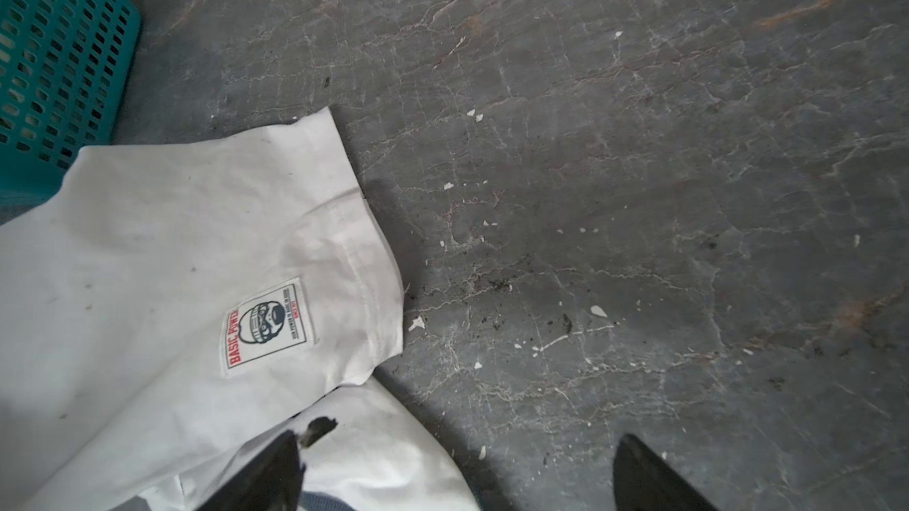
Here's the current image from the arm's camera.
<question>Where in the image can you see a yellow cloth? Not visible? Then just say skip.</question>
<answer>skip</answer>
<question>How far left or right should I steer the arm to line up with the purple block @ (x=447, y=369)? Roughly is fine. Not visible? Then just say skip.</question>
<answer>skip</answer>
